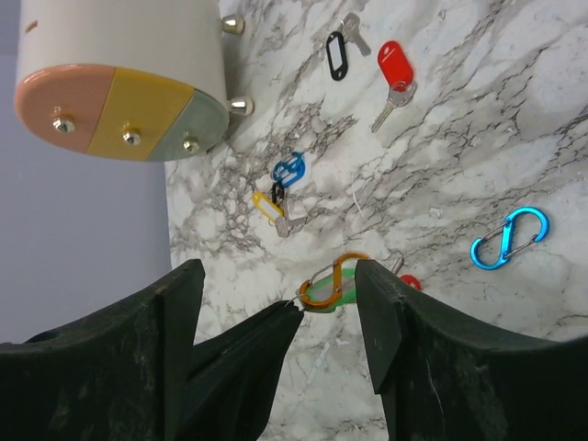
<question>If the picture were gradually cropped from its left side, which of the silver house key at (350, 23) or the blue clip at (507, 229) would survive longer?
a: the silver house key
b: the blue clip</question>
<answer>b</answer>
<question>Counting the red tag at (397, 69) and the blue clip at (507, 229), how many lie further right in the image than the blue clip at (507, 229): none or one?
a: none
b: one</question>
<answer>a</answer>
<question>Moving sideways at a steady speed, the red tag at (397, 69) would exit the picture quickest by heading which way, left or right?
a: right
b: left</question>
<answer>a</answer>
